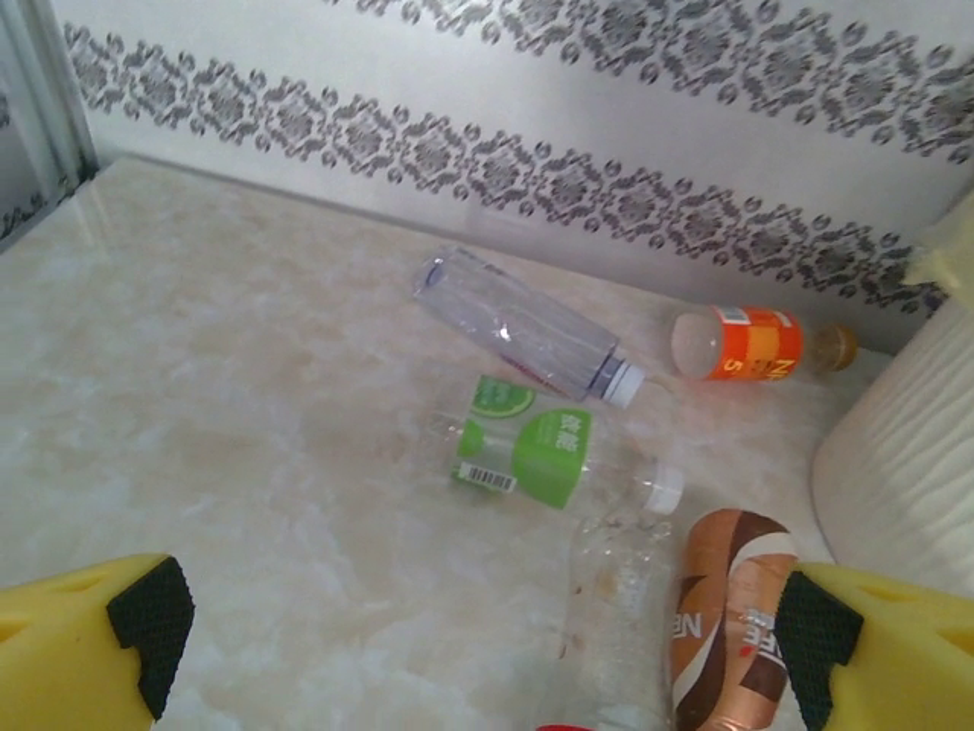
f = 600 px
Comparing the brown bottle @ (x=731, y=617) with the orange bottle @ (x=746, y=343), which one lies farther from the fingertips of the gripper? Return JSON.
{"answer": "orange bottle"}
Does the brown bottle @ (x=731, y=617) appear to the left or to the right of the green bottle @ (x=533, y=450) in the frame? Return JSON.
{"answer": "right"}
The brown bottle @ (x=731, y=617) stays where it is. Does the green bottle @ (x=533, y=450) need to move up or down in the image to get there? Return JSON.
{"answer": "down"}
